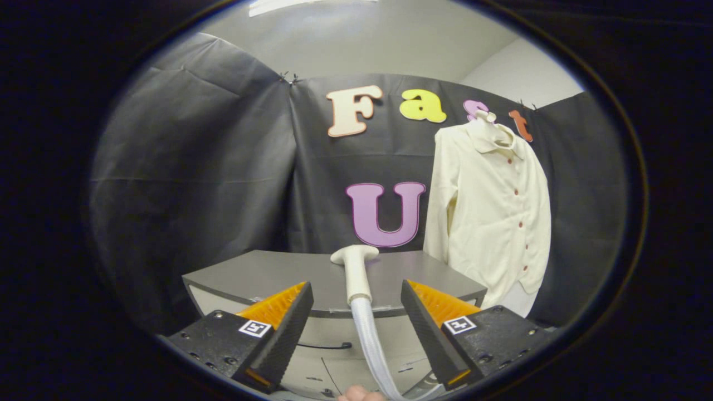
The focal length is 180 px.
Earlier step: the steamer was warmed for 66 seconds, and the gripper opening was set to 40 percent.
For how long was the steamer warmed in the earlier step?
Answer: 66 seconds.
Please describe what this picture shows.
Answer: A wide-angle view shows two dark and orange gripper jaws in front of a grey-topped piece of furniture, with a pale nozzle on a hose, a hanging garment and colourful letters against a black backdrop.
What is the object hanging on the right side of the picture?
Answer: It is a cream long-sleeved shirt with buttons down the front.
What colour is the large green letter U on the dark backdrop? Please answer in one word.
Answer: Purple.
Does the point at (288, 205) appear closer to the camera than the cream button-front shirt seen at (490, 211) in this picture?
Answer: nope
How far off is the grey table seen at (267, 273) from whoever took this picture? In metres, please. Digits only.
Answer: 0.311
